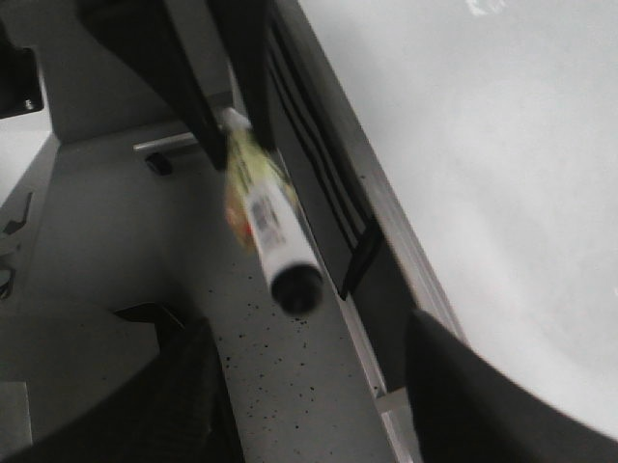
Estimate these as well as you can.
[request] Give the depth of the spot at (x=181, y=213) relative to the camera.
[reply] Around 121 cm
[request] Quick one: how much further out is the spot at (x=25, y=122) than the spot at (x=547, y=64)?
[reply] Around 19 cm
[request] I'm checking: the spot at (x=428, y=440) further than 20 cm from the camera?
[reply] No
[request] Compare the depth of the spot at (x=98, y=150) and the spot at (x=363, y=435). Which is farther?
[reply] The spot at (x=98, y=150)
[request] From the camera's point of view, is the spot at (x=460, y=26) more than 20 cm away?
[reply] Yes
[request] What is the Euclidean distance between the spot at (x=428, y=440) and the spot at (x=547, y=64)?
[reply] Around 23 cm
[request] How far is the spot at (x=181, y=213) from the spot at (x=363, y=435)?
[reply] Around 68 cm
